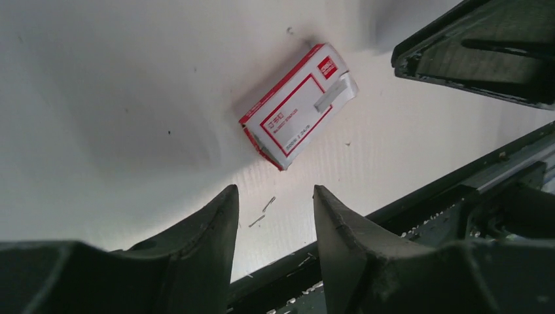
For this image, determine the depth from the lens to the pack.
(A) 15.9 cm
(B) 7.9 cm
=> A
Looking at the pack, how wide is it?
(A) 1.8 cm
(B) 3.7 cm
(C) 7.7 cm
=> B
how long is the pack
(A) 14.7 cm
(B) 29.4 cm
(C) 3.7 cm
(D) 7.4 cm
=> D
